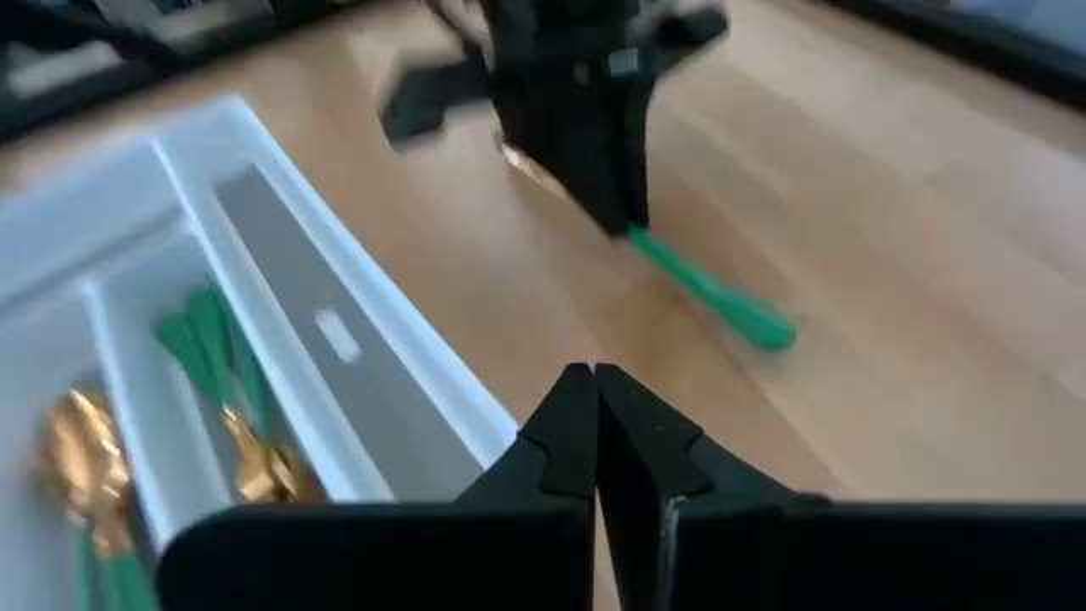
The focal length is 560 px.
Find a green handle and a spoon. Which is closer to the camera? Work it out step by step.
Green handle: at (749, 314), depth ~ 24.9 cm
Spoon: at (85, 465), depth ~ 22.6 cm
Depths: 22.6 < 24.9
Closer: spoon
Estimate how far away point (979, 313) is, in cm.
23.8
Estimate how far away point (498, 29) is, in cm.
24.2
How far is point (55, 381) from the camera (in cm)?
29.8
